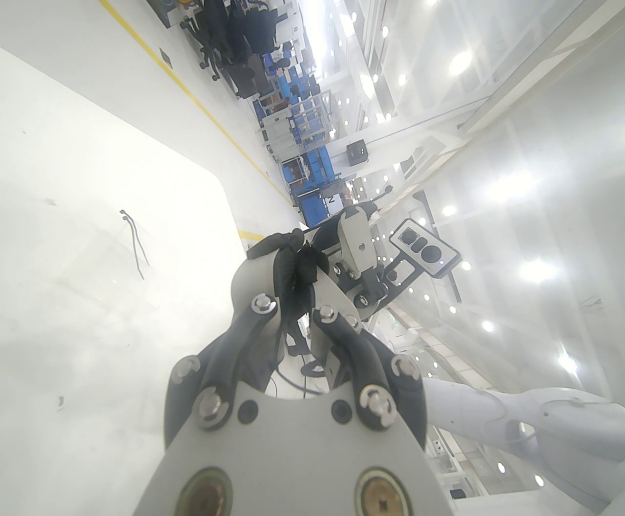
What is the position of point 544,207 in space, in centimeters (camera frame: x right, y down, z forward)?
(393.9, -78.1, 351.9)

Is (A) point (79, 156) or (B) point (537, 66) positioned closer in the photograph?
(A) point (79, 156)

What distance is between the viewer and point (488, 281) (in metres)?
4.833

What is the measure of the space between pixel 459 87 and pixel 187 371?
627.4 centimetres

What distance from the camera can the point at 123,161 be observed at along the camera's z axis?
14.25 inches

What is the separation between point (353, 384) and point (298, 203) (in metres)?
6.117

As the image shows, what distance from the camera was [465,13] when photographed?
3764mm

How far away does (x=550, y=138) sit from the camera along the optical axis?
3.299 meters

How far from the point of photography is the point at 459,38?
3938mm

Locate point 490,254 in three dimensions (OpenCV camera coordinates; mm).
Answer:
(4037, -30, 4629)

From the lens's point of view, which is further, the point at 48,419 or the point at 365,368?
the point at 48,419

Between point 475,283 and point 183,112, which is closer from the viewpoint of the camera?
point 183,112

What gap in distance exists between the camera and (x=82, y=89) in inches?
42.21

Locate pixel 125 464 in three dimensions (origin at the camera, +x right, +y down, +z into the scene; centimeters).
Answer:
(-19.1, 22.6, 23.6)

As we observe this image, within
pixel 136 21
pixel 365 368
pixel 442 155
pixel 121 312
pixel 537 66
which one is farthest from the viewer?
pixel 442 155

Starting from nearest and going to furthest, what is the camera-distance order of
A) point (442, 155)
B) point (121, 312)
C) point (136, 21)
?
1. point (121, 312)
2. point (136, 21)
3. point (442, 155)

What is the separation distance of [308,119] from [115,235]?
5820mm

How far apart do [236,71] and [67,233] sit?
4.224 metres

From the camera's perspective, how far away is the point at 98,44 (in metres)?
1.253

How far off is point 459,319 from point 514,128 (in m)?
4.589

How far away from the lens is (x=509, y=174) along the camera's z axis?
3937 mm

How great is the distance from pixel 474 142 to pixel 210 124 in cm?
505.9

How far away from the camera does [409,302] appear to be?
7063mm
